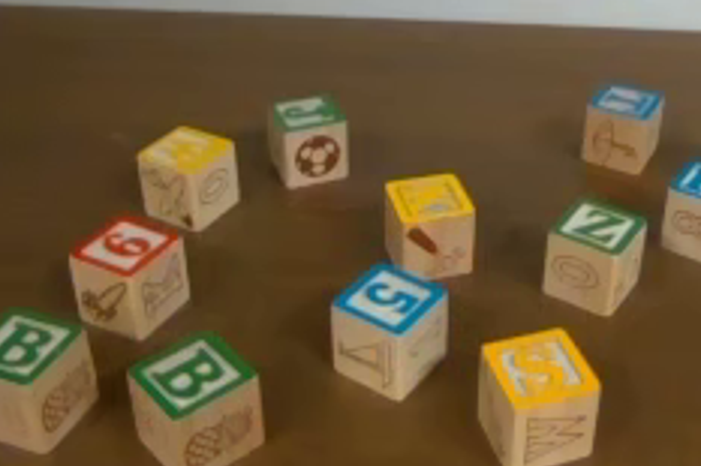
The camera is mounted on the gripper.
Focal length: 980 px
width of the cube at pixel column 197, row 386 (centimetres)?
4.2 centimetres.
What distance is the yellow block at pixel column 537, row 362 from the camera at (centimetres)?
31.2 centimetres.
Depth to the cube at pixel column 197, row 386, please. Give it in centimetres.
29.8 centimetres.
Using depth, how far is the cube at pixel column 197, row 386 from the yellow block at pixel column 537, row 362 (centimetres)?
10.6 centimetres.
